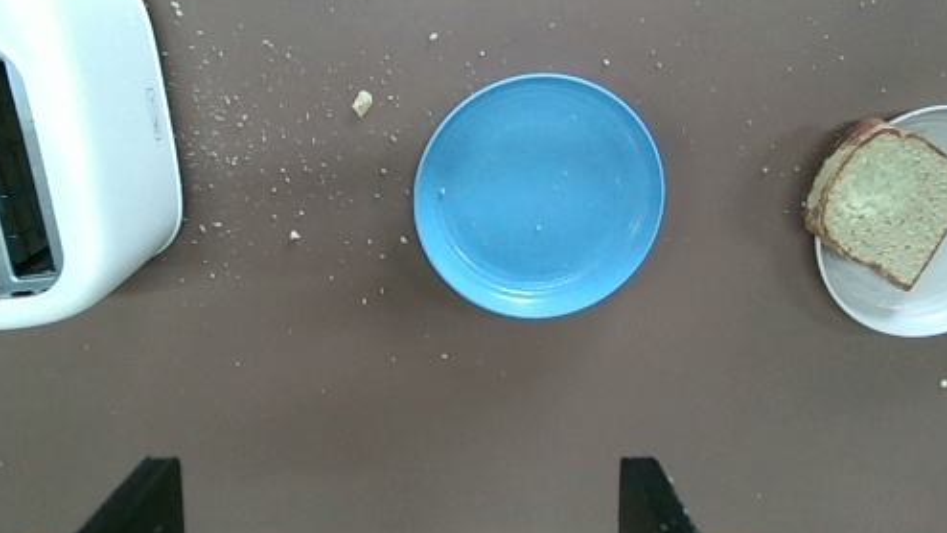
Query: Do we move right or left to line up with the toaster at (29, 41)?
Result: Hmm, left.
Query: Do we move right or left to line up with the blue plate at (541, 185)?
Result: Hmm, right.
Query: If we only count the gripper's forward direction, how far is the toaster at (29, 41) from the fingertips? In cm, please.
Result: Around 25.4 cm to go.
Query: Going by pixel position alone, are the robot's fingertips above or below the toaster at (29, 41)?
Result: The robot's fingertips appear below the toaster at (29, 41) in the frame.
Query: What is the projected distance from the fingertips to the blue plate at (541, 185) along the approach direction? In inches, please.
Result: 17.2 in along the approach axis.
